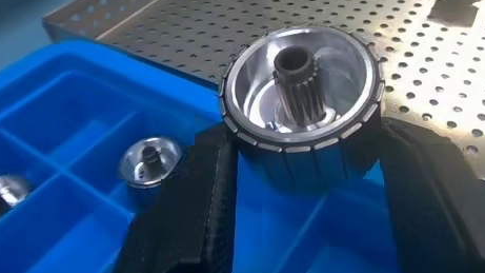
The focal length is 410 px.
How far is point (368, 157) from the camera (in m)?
0.100
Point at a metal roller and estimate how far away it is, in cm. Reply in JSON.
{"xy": [302, 90], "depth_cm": 9.0}
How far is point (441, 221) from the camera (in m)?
0.068
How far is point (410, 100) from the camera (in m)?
0.268
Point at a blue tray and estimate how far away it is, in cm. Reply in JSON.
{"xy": [55, 120], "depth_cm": 23.5}
